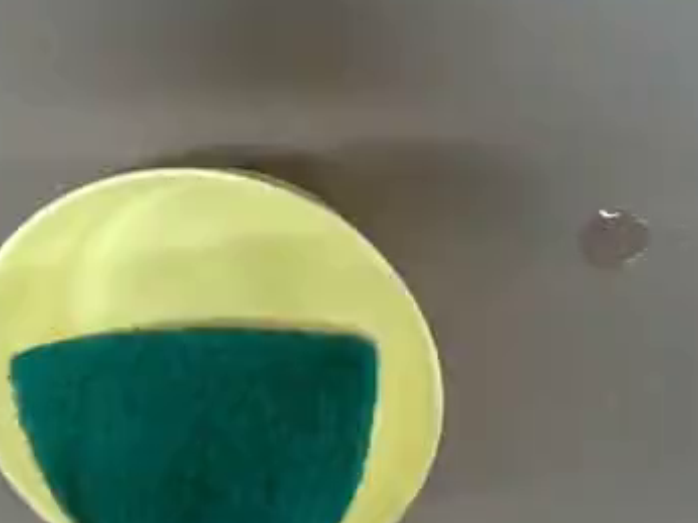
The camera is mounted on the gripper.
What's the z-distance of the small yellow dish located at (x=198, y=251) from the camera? Around 213 mm
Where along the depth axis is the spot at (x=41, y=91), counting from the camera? Around 206 mm
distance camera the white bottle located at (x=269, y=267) I can't see the white bottle here.
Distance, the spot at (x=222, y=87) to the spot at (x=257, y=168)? Around 23 mm
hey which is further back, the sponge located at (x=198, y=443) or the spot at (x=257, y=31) The spot at (x=257, y=31)
